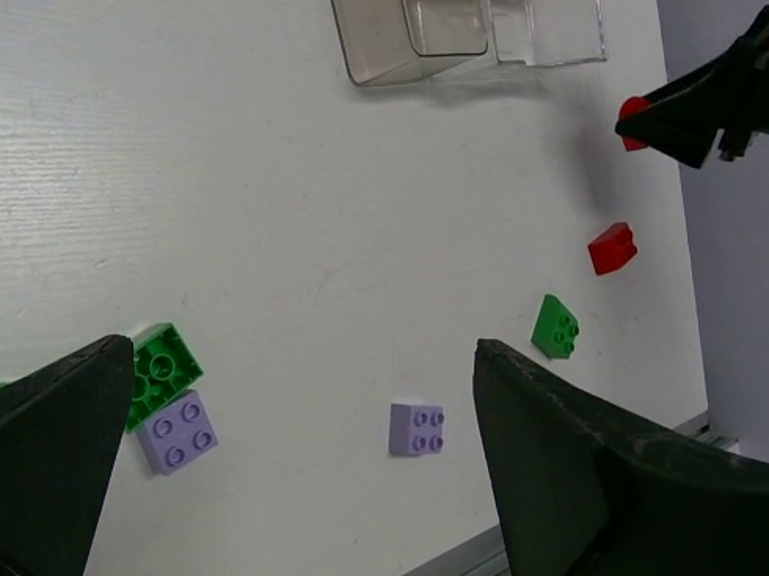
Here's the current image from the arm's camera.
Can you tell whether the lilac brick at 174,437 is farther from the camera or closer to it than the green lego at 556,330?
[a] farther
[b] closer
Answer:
b
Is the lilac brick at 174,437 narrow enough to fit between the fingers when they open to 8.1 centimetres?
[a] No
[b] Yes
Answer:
b
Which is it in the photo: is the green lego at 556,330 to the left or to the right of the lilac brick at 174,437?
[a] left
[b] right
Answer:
b
